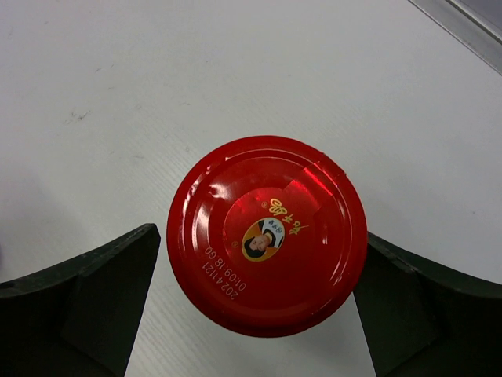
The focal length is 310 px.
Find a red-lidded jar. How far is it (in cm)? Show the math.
Location: (267, 236)
Opposite edges: (267, 136), (267, 336)
Size in the image = 336 - 136 = 200 px
Actual size: about 6.5 cm
Distance = focal length * actual size / size in the image = 310 * 6.5 / 200 = 10.1 cm
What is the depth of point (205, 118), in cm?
25.0
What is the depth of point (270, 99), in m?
0.25
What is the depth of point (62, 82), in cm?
25.5
